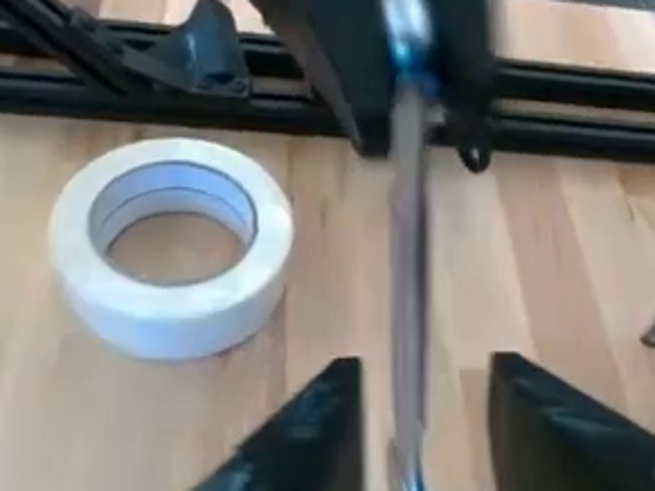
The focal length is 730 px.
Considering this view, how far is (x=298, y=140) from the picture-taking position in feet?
1.52

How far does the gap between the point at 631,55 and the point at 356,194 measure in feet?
0.93

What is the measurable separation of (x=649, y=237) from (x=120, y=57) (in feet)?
1.11

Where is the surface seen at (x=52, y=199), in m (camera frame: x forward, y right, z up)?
(0.408, -0.151, 0.025)

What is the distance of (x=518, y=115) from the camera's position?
480 mm

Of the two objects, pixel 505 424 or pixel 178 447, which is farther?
pixel 178 447

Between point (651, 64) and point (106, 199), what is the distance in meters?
0.43

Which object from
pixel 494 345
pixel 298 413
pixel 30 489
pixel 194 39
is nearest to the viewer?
pixel 298 413

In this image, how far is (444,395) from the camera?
36.2 centimetres

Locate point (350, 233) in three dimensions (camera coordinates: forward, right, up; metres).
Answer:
(0.421, 0.014, 0.007)

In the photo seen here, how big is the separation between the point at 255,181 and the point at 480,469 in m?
0.18

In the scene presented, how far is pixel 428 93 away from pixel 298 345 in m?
0.29

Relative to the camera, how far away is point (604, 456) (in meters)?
0.07

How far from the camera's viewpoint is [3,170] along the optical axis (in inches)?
16.40

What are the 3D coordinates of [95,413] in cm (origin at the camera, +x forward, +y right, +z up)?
(33.2, -10.5, -7.7)

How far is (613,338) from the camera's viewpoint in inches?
15.65

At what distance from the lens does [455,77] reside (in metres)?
0.09

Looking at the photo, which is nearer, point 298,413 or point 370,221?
point 298,413

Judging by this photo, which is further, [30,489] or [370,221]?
[370,221]

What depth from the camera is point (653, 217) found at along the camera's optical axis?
1.515 feet

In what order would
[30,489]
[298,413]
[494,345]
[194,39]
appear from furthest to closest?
[194,39]
[494,345]
[30,489]
[298,413]

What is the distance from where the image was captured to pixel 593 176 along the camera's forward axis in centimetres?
47.9

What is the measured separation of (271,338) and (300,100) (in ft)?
0.55
